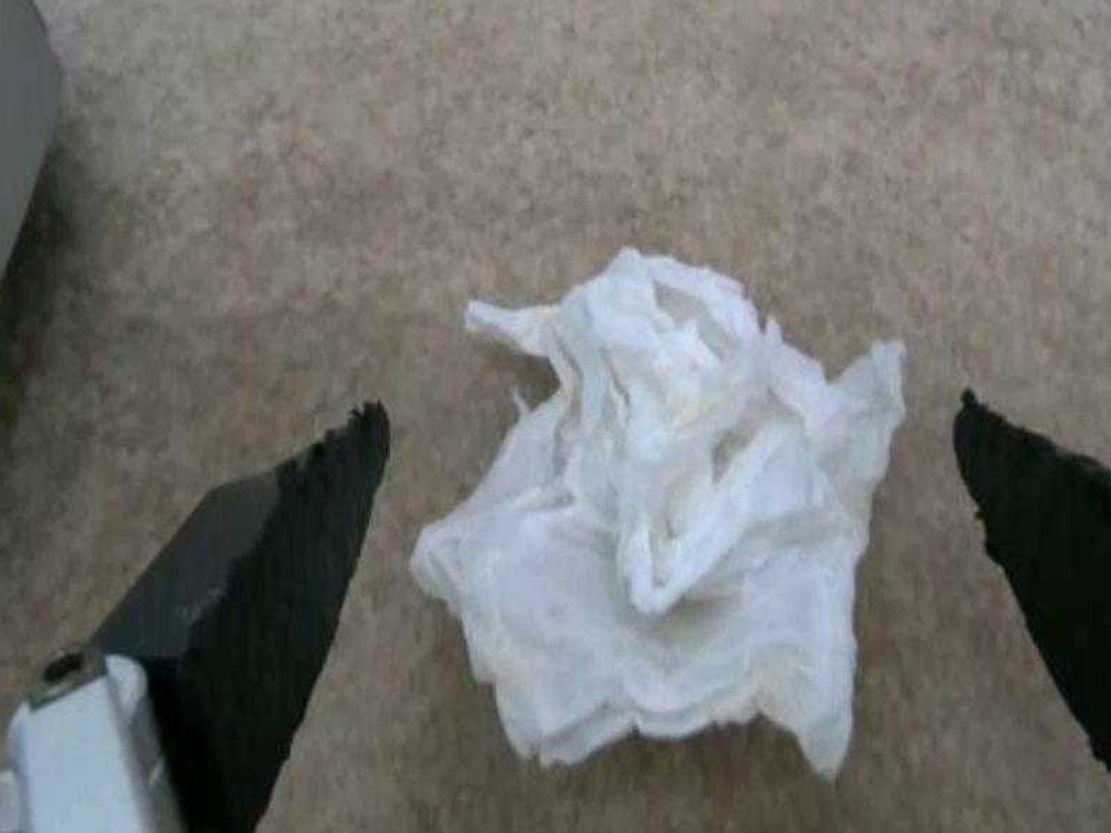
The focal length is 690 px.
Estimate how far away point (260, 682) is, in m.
0.08
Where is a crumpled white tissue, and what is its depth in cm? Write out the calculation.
Position in the image: (665, 519)
Endpoints: (615, 740), (696, 266)
Size in pixels = sqrt((696 - 615)^2 + (740 - 266)^2) = 481 px
Actual size: about 9.1 cm
Depth = focal length * actual size / size in pixels = 690 * 9.1 / 481 = 13.1 cm
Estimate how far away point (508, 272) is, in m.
0.21
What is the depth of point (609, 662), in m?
0.12
